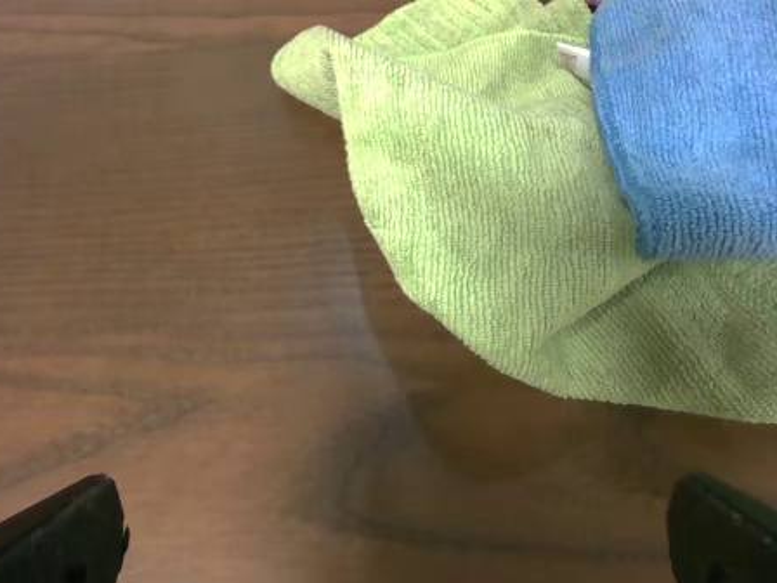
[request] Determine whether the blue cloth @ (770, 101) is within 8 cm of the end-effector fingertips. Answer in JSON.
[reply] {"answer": false}
